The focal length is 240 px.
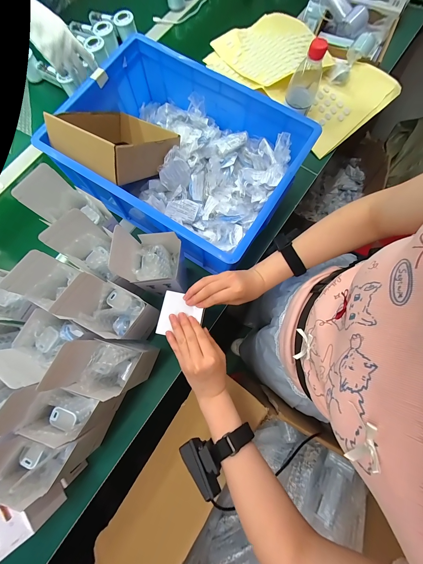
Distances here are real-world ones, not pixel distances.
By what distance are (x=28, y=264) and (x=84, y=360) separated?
0.157m

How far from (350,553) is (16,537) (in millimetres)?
430

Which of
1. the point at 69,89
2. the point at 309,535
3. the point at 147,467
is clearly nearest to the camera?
the point at 309,535

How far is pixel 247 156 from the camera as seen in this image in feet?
1.841

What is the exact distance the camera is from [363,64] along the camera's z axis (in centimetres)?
60.8

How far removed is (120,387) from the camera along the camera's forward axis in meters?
0.378

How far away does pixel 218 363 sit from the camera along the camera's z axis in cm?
34.8

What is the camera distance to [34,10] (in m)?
0.476

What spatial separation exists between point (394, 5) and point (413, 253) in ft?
3.071

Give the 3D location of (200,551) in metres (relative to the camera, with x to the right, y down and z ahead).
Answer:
(-0.028, 0.697, 0.611)

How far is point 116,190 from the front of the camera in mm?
434

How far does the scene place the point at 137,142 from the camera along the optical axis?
23.50 inches

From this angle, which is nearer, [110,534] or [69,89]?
[110,534]

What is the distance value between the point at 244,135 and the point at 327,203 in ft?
2.738

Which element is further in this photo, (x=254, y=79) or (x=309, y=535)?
(x=254, y=79)

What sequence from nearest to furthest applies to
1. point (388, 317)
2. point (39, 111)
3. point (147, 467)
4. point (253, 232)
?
point (388, 317), point (253, 232), point (147, 467), point (39, 111)

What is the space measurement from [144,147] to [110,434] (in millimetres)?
585

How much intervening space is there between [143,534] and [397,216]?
0.717 metres

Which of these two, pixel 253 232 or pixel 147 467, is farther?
pixel 147 467

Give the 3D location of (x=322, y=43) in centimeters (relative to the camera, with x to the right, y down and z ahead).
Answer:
(20.2, -43.4, 43.0)

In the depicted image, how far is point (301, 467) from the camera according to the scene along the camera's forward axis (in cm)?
56.1

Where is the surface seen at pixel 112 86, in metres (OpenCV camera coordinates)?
(-0.222, -0.438, 0.529)

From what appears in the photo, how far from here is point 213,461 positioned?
313 mm
